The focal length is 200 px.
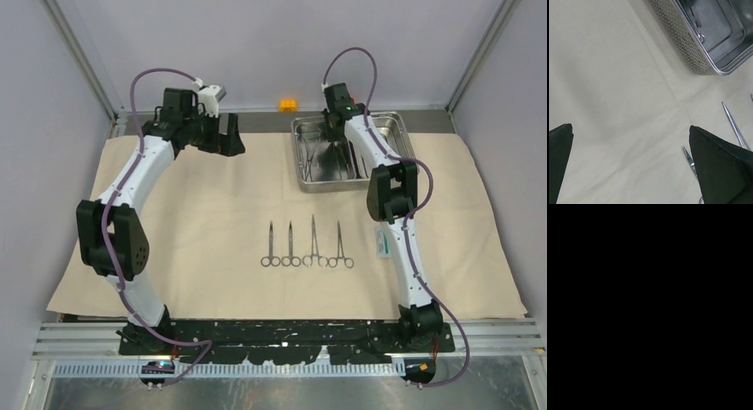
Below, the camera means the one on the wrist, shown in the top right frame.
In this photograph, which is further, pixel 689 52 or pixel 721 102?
pixel 721 102

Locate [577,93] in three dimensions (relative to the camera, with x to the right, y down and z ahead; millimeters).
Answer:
(-116, -14, 304)

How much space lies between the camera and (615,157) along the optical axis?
32.4cm

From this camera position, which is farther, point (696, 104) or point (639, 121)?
point (696, 104)

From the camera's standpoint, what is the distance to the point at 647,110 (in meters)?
0.347

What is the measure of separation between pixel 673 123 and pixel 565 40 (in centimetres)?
23.0

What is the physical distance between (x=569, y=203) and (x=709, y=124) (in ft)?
0.919

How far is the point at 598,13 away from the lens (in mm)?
320

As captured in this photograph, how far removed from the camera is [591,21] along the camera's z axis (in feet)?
1.034

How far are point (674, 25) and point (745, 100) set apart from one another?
0.725 feet

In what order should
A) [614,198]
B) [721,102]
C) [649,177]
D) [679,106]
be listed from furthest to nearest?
[721,102] > [679,106] > [649,177] > [614,198]

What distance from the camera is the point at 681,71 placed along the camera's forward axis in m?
0.374

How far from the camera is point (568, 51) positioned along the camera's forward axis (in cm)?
30.1

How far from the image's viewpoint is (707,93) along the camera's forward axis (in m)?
0.394

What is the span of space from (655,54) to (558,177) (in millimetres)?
278

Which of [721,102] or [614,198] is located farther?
[721,102]

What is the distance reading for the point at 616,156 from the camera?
0.325 meters

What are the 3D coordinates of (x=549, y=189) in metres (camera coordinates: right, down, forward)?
(-0.055, 0.048, 0.104)

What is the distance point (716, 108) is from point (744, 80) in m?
0.089

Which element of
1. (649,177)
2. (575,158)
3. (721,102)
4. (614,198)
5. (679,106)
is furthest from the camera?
(721,102)

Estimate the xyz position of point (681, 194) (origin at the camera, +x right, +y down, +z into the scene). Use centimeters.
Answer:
(5.6, 17.0, 36.9)

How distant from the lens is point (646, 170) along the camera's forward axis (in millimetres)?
344

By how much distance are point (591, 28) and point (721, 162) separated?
291 millimetres
